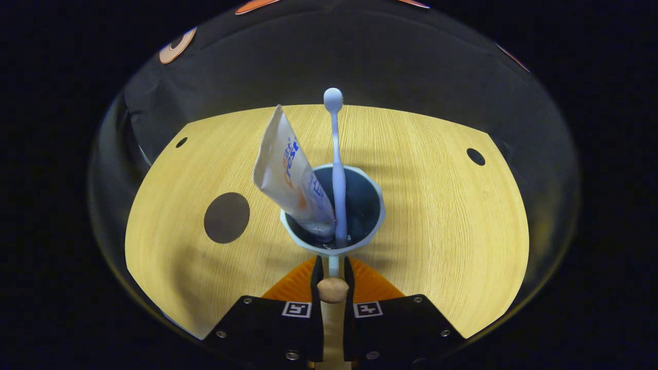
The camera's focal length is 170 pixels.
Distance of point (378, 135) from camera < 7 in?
Nope.
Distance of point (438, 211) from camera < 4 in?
Nope.
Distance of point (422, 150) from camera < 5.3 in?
Nope.
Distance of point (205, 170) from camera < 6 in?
Nope.
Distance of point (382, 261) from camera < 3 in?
Nope.
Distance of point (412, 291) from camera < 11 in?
Yep.
